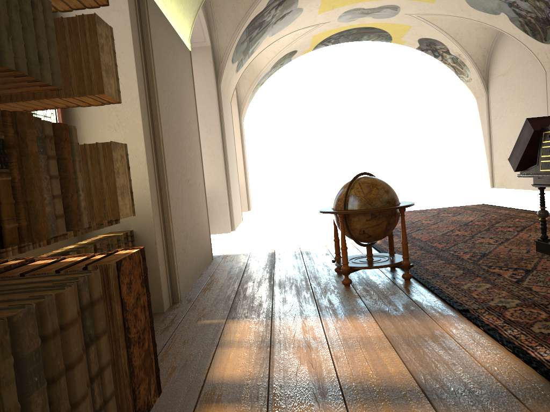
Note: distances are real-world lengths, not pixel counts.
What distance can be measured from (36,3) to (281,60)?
21.0m

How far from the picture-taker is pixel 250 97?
872 inches

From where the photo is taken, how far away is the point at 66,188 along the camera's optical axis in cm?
130

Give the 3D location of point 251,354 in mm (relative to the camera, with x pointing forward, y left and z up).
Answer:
(4105, 206, -1198)

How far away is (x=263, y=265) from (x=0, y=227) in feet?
23.8

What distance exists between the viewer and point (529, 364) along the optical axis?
3.39 meters

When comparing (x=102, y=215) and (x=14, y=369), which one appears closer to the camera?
(x=14, y=369)

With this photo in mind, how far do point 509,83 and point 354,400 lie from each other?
19.7 m

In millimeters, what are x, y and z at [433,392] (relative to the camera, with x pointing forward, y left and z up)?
(3127, -1039, -1163)

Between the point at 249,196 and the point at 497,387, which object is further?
the point at 249,196

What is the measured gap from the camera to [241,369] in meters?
3.79

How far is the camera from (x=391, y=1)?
17509 mm

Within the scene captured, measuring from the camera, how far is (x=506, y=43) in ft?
63.3

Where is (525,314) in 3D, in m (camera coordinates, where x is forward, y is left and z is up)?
(4.38, -2.30, -0.91)

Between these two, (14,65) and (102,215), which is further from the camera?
(102,215)

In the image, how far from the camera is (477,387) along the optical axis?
3141mm

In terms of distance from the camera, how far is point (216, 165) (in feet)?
44.1

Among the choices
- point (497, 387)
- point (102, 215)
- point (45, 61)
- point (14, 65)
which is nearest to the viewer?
point (14, 65)

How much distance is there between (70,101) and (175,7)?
6.72 m

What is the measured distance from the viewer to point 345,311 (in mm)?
5081

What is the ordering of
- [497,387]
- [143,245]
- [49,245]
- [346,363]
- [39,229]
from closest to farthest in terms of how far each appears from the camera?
1. [39,229]
2. [497,387]
3. [346,363]
4. [49,245]
5. [143,245]

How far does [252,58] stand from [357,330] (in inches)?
558

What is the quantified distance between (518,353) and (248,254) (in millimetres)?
6429
